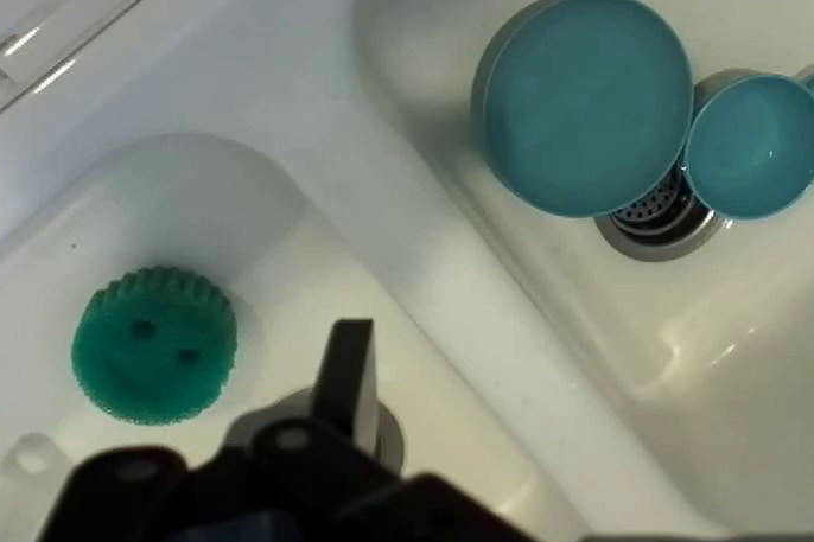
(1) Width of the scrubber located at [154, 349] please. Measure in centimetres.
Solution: 9.8 centimetres or so.
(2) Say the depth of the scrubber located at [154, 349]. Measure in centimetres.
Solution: Estimated at 54.8 centimetres.
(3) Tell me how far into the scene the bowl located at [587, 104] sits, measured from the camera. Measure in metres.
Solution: 0.574 metres from the camera.
